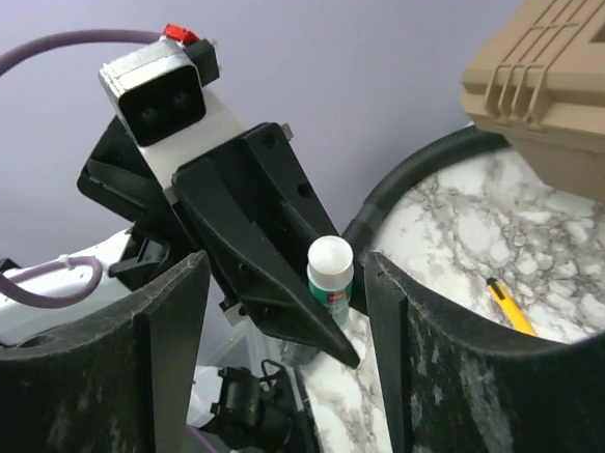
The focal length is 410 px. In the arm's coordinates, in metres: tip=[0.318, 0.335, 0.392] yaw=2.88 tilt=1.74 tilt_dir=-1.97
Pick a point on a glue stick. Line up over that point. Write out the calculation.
Glue stick: at (330, 269)
Going straight down, the gripper lands at: (319, 286)
Offset right in the picture ≈ 0.007 m
Offset up in the picture ≈ 0.004 m
Picture right, in the arm's axes = (cos(yaw), sin(yaw)) = (cos(2.88), sin(2.88)) = (-0.966, 0.259)
Picture up, in the arm's axes = (-sin(yaw), cos(yaw)) = (-0.259, -0.966)
Move = offset right × picture right + offset up × picture up = 0.007 × (-0.966, 0.259) + 0.004 × (-0.259, -0.966) = (-0.008, -0.002) m
New position = tip + move = (0.318, 0.335) + (-0.008, -0.002) = (0.310, 0.333) m
Length of the move = √((-0.008)² + (-0.002)²) = 0.008 m
Lined up to begin with (within 0.02 m)? 0.008 < 0.02, so yes
